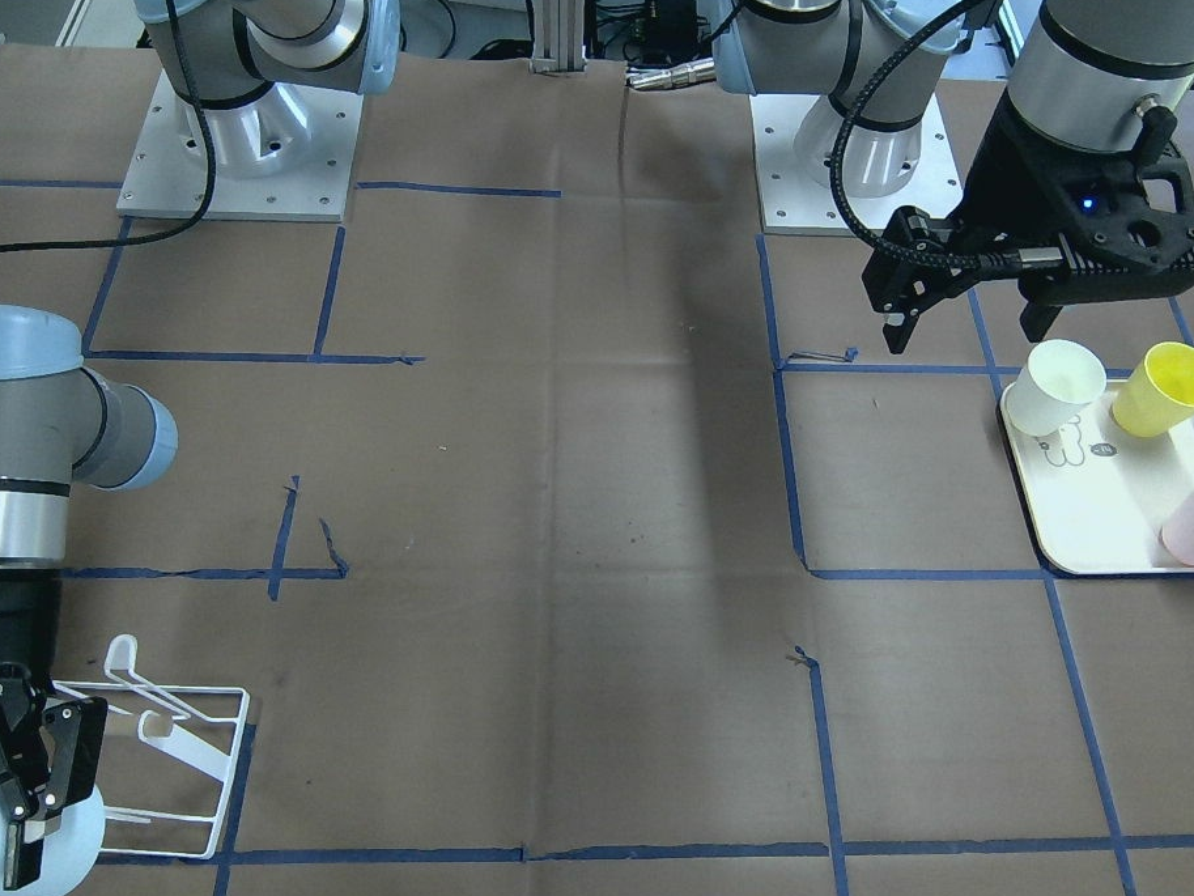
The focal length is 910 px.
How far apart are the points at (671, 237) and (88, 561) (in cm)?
68.9
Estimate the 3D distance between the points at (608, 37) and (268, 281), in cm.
152.0
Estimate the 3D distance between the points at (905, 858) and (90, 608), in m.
0.737
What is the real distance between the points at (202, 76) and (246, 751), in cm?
68.5
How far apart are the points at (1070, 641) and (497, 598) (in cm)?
53.0
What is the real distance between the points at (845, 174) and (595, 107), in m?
0.324
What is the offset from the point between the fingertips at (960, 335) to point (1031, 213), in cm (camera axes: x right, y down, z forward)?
-1.3, -4.6, -12.9
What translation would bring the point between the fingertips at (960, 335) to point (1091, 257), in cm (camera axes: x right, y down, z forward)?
-0.8, -1.5, -17.9
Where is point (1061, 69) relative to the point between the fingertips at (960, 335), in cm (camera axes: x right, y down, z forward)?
-2.3, -9.6, -18.2
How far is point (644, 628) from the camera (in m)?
0.831
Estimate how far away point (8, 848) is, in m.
0.496
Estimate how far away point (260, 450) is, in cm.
90.4
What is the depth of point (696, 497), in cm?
89.8
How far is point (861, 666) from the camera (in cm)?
82.6
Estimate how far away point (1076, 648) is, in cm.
83.9
